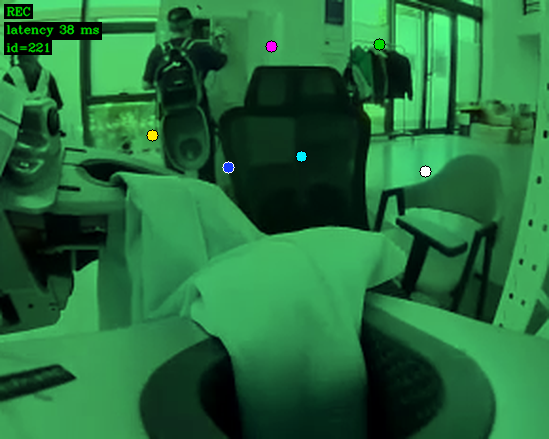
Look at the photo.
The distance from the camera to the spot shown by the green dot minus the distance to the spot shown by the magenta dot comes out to 0.7 metres.
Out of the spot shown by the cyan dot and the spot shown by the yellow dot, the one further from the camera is the spot shown by the yellow dot.
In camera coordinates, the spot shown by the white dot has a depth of 2.8 metres.
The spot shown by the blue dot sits 0.9 metres from the camera.
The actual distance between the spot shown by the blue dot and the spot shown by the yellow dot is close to 2.7 metres.
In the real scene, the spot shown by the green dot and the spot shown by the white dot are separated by 2.3 metres, point to point.
